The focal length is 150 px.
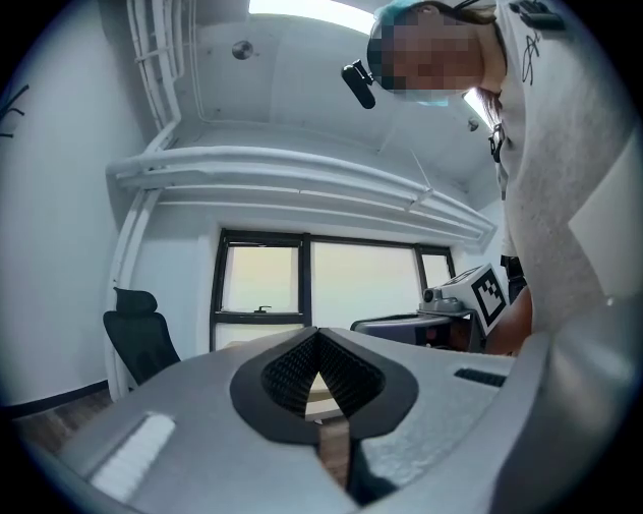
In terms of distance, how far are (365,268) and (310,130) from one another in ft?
6.614

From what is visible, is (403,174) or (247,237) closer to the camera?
(247,237)

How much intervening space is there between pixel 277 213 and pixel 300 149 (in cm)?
97.0

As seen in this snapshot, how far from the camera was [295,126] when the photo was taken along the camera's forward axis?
1.660 meters

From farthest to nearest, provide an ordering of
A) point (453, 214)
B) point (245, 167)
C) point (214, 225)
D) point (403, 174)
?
point (403, 174) → point (453, 214) → point (214, 225) → point (245, 167)

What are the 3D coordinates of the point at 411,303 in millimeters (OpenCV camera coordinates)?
(1238, 655, 1909)

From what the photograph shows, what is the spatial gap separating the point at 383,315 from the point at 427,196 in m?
1.440

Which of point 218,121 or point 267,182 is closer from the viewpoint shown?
point 267,182

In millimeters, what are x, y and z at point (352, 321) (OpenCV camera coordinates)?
(347, 721, 1640)

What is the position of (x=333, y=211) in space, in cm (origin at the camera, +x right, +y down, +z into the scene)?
(12.6, -49.1, 159.4)

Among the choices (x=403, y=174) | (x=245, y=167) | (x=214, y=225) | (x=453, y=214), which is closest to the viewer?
(x=245, y=167)

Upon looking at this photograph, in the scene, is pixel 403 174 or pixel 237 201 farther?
pixel 403 174

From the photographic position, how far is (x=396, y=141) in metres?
1.953

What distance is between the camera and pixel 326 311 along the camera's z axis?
1604mm

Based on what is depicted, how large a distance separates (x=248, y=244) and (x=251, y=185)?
0.633 m

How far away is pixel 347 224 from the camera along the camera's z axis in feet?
5.221

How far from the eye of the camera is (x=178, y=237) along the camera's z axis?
3.613 ft

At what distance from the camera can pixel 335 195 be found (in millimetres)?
1477

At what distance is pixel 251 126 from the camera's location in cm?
152.1

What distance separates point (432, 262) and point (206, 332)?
3.100 metres

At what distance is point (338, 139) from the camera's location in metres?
1.891

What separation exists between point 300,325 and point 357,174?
1.493 m

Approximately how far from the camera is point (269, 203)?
1.429 m
